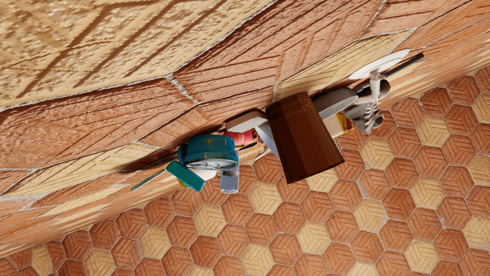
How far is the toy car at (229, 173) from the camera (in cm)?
108.1
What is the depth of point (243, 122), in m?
0.762
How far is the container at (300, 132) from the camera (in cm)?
76.6
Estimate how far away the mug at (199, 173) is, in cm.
112.8
